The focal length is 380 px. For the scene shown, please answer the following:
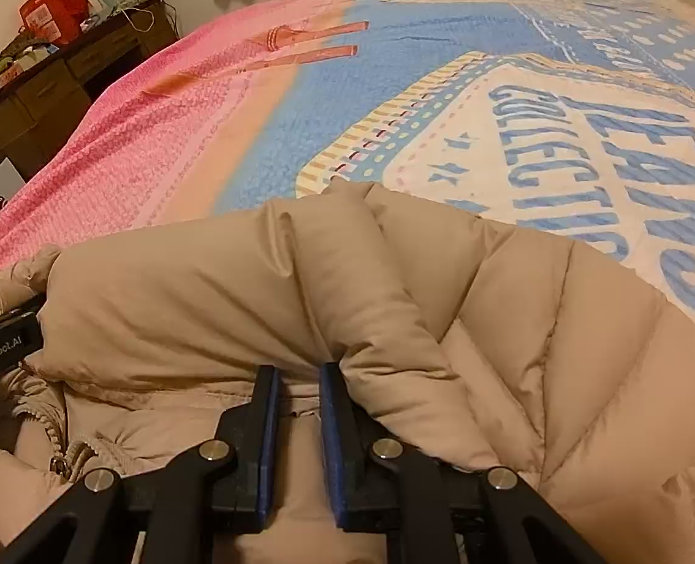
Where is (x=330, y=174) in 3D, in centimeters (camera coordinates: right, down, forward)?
(-0.8, -5.7, 19.5)

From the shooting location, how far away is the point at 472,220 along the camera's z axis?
4.63 inches

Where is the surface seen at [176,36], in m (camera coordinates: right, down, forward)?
(-0.871, -1.336, 1.583)

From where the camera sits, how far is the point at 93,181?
0.888 feet

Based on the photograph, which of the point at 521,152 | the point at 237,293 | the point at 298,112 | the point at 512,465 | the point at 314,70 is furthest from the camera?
the point at 314,70

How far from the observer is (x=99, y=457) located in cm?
10.9

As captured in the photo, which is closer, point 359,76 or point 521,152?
point 521,152

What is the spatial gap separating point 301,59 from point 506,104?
231 millimetres

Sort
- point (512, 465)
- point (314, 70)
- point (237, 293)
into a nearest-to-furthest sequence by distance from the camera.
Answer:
point (512, 465)
point (237, 293)
point (314, 70)

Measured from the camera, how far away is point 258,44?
16.32 inches

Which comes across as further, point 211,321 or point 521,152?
point 521,152

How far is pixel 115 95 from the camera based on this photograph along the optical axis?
0.459 m

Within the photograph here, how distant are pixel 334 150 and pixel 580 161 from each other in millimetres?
138

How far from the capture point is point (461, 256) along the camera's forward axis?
11.0 centimetres

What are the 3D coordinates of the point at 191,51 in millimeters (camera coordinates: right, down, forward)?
(-256, -401, 529)

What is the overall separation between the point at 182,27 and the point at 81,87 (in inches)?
31.38

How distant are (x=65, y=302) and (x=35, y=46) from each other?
1807 millimetres

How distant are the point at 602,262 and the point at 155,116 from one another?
1.195 feet

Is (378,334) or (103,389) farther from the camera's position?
(103,389)

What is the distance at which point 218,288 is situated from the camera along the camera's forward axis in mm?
113

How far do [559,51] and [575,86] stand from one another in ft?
0.282

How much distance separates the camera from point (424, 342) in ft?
0.305

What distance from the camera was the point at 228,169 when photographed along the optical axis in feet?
0.734
